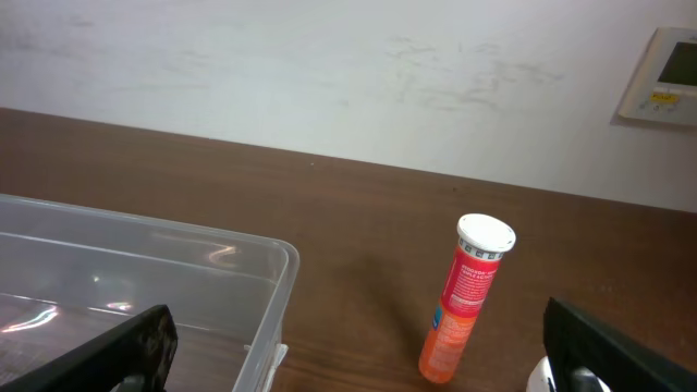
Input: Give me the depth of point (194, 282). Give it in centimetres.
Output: The camera is 26.9 centimetres from point (194, 282).
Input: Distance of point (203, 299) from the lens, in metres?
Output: 0.276 metres from the camera.
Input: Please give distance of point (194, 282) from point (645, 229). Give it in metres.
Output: ~0.608 metres
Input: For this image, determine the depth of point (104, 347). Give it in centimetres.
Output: The camera is 7.0 centimetres from point (104, 347).
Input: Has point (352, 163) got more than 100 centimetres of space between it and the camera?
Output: no
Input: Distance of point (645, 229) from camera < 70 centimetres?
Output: yes
